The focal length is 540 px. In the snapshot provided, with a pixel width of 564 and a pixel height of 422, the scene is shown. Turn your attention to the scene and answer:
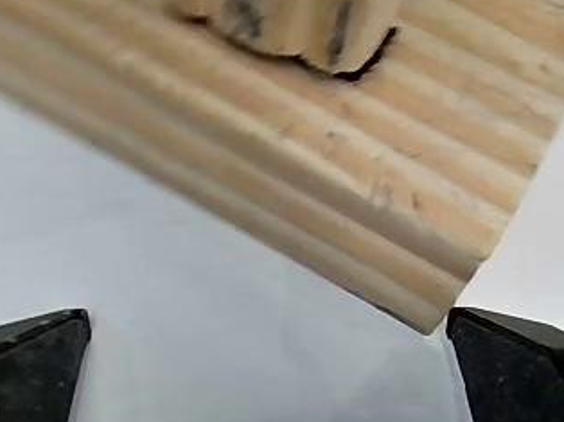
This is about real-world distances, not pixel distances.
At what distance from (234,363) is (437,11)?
0.249 ft

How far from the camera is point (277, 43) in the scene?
0.10 m

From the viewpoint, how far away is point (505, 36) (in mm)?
110

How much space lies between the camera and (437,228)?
3.40 inches

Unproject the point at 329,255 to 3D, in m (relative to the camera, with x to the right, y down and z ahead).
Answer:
(0.009, 0.009, 0.105)

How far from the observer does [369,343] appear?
0.10 metres

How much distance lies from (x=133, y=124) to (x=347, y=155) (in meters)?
0.04

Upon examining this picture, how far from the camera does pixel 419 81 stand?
10.1 centimetres

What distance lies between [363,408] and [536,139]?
0.06m

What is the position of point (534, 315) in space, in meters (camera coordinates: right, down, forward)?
(0.049, 0.020, 0.106)

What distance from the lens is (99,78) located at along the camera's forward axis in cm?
10.5

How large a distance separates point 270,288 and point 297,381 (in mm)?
20

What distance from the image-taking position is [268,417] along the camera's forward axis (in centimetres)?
9.5

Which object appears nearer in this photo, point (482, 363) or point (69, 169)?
point (482, 363)

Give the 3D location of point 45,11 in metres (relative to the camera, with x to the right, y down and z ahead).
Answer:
(-0.043, -0.035, 0.105)

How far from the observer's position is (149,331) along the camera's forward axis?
102 mm

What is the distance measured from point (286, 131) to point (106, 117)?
4.1 centimetres

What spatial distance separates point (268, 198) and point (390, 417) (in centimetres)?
4.6

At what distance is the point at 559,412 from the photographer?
0.06 m
